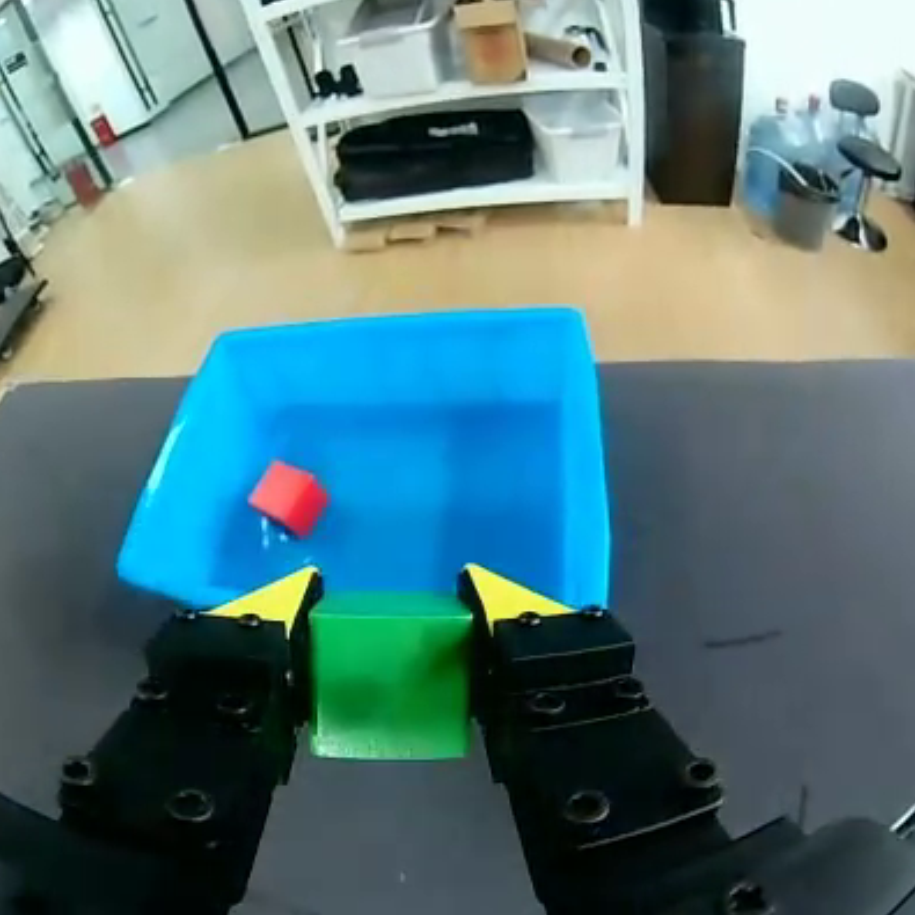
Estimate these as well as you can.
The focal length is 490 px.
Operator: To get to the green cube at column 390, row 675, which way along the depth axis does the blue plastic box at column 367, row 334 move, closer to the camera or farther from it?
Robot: closer
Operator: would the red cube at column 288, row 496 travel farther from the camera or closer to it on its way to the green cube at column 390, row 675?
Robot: closer
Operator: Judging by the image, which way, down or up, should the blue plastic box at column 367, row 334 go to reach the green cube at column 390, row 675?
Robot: down
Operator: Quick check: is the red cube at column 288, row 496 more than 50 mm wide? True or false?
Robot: False.
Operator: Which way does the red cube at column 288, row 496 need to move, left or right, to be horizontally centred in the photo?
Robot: right
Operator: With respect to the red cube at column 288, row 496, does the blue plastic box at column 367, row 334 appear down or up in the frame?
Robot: up
